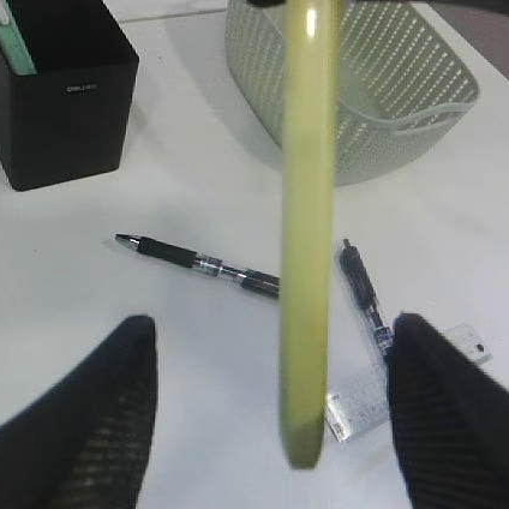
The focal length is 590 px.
Q: From the jaws, how far left or right is the pen at x=256, y=281?
A: left by 0.3 inches
Q: In gripper-forward terms, how far away is the pen at x=256, y=281 from the tips?
A: 9.5 inches
